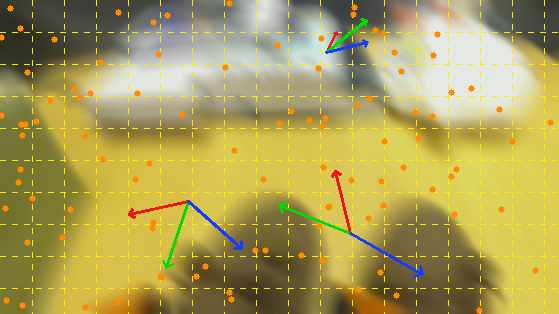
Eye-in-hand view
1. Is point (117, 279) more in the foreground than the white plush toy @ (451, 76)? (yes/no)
Yes.
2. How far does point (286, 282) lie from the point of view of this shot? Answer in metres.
0.173 m.
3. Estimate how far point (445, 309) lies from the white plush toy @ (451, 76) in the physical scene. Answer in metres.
0.263 m.
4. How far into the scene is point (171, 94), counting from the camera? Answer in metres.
0.347 m.
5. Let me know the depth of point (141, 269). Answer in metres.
0.257 m.
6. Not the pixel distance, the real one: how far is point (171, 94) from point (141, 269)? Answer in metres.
0.211 m.
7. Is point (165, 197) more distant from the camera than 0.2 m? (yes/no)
Yes.
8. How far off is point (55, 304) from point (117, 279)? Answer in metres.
0.072 m.
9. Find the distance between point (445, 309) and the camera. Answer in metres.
0.151 m.
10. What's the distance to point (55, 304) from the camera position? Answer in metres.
0.224 m.
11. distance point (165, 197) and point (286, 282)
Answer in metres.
0.194 m.
